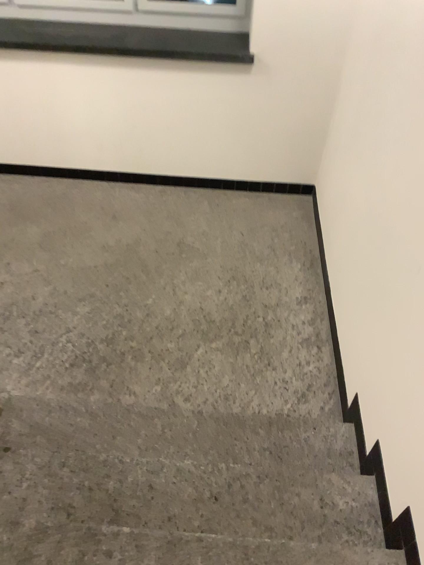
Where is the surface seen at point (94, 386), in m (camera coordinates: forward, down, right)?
(2.34, 0.55, -0.58)

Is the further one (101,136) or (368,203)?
(101,136)

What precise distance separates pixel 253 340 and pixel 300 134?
59.5 inches

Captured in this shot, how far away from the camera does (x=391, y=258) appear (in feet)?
5.79

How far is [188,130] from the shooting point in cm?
324

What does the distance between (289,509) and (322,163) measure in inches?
91.2

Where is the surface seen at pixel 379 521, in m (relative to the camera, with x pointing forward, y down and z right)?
(1.62, 0.85, 0.58)

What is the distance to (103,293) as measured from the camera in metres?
2.81

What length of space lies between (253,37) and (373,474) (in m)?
2.43

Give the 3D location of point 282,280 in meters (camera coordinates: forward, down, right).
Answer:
(2.93, 0.02, 0.45)

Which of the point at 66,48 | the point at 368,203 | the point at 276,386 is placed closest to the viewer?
the point at 368,203

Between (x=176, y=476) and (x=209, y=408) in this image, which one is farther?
(x=209, y=408)

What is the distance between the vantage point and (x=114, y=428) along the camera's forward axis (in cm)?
203

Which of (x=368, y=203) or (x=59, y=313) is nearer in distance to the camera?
(x=368, y=203)

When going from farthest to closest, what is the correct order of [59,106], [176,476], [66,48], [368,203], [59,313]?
1. [59,106]
2. [66,48]
3. [59,313]
4. [368,203]
5. [176,476]

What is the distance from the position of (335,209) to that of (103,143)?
173 cm

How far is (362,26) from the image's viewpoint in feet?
7.81

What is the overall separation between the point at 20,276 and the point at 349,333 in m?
1.98

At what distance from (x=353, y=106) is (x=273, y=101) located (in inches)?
28.1

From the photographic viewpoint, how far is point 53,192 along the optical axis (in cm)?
350

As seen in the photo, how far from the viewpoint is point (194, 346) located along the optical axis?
101 inches

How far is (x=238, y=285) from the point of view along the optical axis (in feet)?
9.50

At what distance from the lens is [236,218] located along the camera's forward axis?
11.0ft
